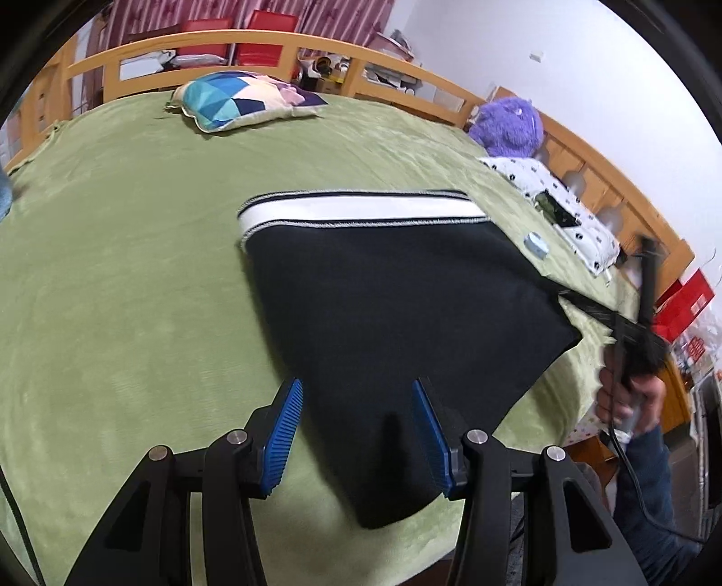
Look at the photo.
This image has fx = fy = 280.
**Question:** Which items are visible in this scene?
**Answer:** Black garment, green bed cover, pillows, purple fluffy object, wooden bed frame, second gripper, person's hand.

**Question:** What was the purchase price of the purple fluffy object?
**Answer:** The photo cannot show that.

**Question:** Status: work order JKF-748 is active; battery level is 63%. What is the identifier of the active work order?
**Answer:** JKF-748

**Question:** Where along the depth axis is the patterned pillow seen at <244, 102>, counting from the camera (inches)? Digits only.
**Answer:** 16.6

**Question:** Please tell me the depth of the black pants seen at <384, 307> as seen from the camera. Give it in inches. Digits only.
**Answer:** 8.2

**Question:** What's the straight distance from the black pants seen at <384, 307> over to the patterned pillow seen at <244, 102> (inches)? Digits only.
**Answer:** 21.7

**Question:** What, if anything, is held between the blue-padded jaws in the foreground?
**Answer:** Nothing; the jaws are open.

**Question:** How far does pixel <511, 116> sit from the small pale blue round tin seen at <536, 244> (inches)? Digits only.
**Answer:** 37.2

